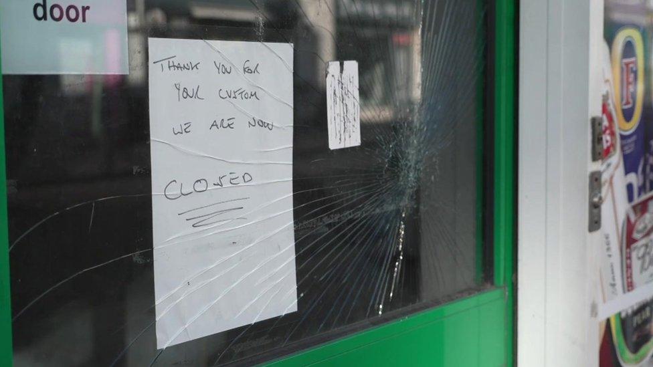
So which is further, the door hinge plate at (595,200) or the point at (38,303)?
Checking the door hinge plate at (595,200) against the point at (38,303), the farther from the camera turns out to be the door hinge plate at (595,200).

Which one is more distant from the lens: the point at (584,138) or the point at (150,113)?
Between the point at (584,138) and the point at (150,113), the more distant from the lens is the point at (584,138).

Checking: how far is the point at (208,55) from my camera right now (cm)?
Measured from the camera, the point at (208,55) is 99.2 centimeters away.

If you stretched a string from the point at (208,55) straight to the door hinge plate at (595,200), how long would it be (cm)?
The actual distance between the point at (208,55) and the door hinge plate at (595,200) is close to 49.7 centimeters.

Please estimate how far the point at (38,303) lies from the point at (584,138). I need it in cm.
The direct distance between the point at (38,303) and the point at (584,138) works out to 63.4 centimeters.

